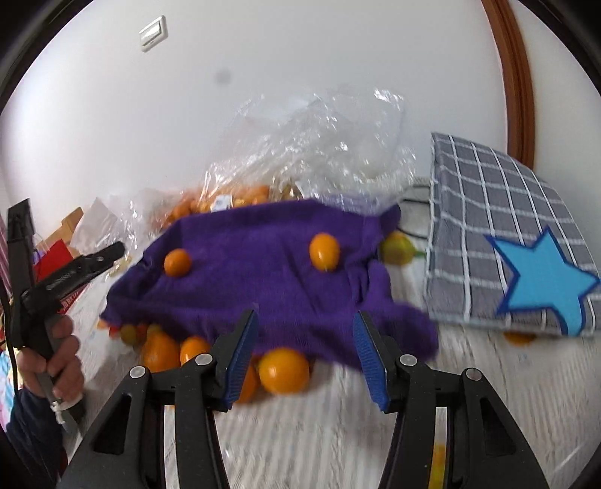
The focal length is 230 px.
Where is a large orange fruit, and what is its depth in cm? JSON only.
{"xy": [324, 248], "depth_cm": 23.3}
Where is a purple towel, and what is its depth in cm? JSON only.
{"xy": [249, 255], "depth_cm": 29.7}
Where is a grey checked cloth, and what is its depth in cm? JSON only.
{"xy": [485, 192], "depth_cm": 22.9}
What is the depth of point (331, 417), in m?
0.127
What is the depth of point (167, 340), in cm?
17.4
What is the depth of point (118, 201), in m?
0.344
